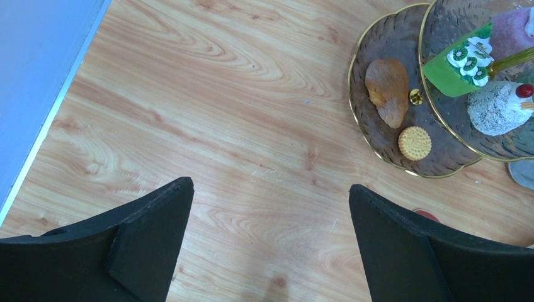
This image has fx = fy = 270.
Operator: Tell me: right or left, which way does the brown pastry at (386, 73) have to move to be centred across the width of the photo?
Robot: left
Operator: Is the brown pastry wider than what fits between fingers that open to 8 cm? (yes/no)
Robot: no
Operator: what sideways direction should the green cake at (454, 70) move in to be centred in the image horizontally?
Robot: left
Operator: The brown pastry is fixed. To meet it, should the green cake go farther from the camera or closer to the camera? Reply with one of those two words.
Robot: farther
